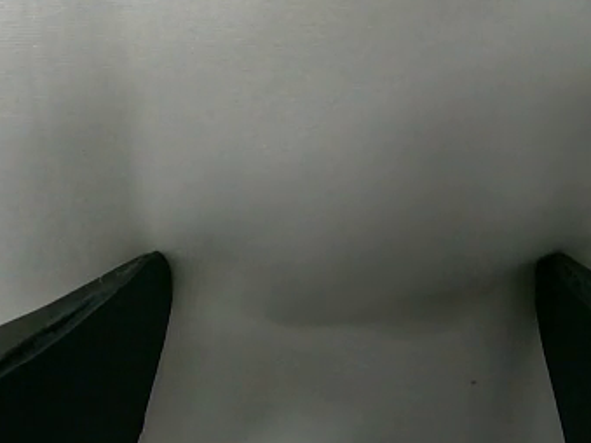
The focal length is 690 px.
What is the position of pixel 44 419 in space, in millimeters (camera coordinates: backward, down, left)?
(-100, 27, 34)

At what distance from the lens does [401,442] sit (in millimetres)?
155

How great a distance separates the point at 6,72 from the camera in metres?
0.128

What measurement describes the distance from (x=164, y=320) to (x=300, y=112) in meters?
0.052

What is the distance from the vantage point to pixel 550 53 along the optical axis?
0.419ft

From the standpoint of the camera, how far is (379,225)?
137 mm

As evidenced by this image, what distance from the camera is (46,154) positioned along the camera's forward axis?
132 millimetres

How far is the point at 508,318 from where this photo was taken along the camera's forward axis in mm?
150

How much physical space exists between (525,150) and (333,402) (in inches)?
2.69

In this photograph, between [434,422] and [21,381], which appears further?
[434,422]

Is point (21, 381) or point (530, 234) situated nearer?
point (21, 381)

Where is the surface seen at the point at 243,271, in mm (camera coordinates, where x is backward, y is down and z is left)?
(-142, 10, 10)

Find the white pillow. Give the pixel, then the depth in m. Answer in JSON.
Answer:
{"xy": [262, 23], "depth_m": 0.126}

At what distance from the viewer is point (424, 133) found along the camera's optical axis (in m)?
0.132

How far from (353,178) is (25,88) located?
6.2 cm

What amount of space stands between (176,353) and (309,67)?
0.066m

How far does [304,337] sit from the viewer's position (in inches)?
5.87
